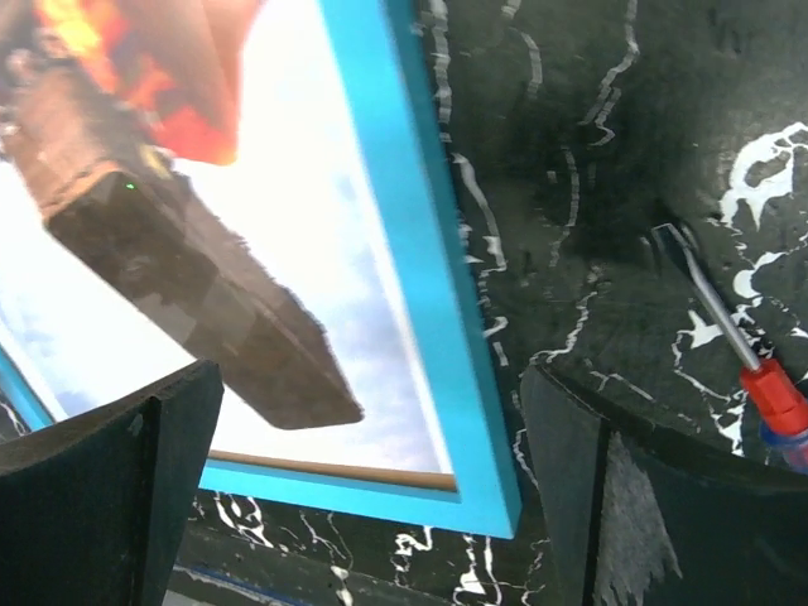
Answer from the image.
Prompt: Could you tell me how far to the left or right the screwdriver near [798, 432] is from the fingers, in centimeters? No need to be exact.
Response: right by 13 cm

